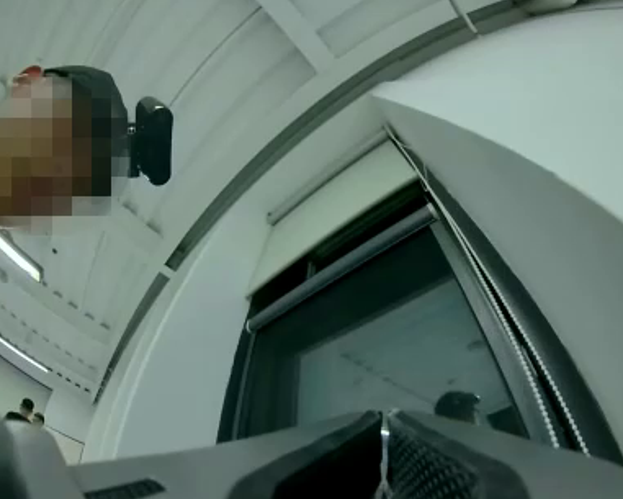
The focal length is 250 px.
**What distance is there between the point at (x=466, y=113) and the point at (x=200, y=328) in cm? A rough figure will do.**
Roughly 87 centimetres.

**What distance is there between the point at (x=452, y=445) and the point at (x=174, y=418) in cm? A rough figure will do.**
Roughly 74 centimetres.

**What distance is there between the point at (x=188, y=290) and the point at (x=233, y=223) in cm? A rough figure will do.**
Roughly 45 centimetres.

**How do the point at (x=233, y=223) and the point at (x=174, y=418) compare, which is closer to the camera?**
The point at (x=174, y=418), I think.

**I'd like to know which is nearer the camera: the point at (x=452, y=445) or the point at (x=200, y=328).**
The point at (x=452, y=445).

